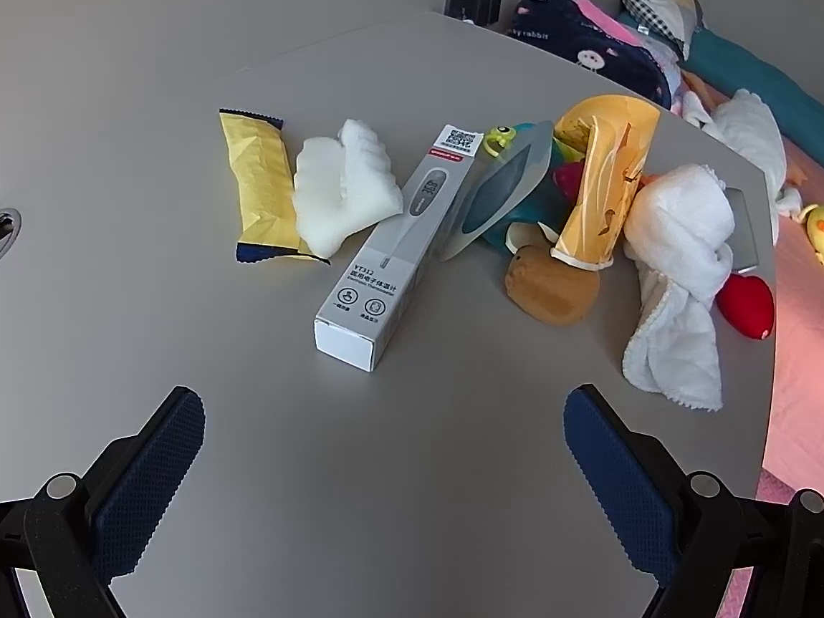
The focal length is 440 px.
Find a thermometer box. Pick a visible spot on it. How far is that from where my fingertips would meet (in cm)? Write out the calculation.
Where the fingertips would meet: at (386, 394), depth ≈ 13.1 cm
Thermometer box: at (355, 324), depth ≈ 17.2 cm
Ahead = object depth − fingertip depth = 17.2 − 13.1 = 4.1 cm
Right of the fingertips ≈ -1.2 cm
Down from the fingertips ≈ -1.7 cm
Total distance = √(ahead² + right² + down²) = √(4.1² + (-1.2)² + (-1.7)²) = 4.6 cm
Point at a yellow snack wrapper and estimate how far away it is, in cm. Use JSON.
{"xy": [618, 127], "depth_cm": 16.3}
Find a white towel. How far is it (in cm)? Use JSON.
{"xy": [681, 223], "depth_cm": 17.5}
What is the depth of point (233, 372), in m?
0.182
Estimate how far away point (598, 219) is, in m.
0.175
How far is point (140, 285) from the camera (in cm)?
20.7
